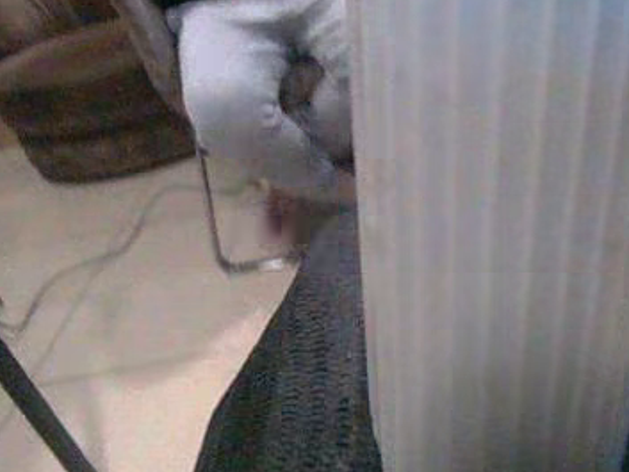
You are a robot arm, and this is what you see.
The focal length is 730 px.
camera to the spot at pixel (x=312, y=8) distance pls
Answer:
46.1 inches
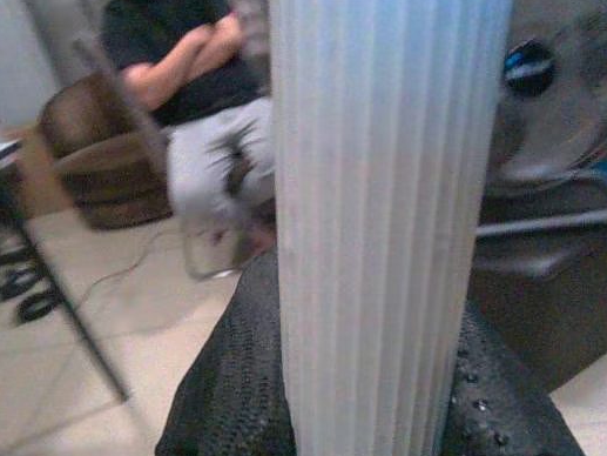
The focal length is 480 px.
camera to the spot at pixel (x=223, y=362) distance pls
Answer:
2.5 inches
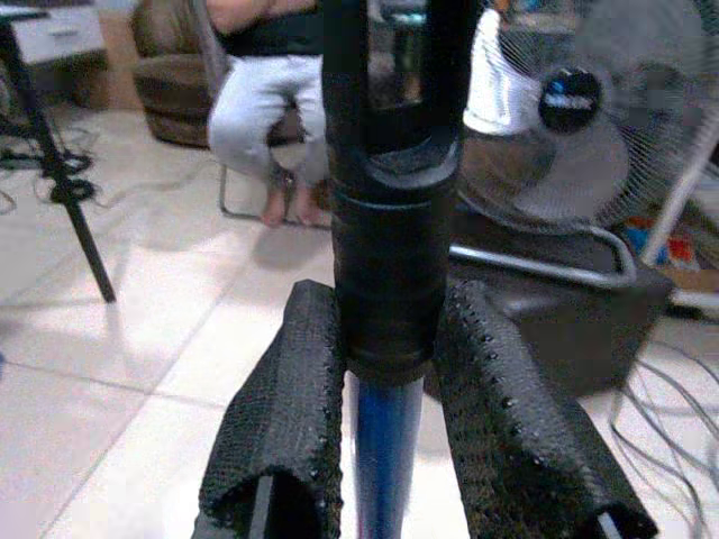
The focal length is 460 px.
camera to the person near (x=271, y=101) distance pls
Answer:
51.4 inches
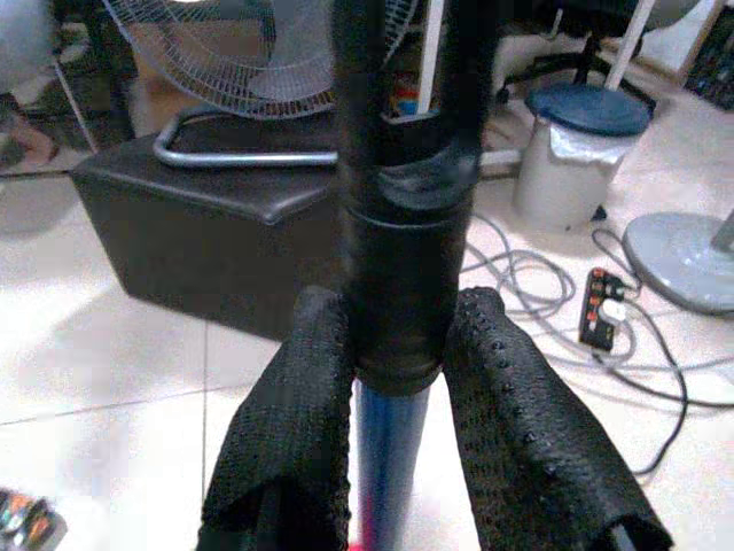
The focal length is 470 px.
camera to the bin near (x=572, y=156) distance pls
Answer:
40.6 inches
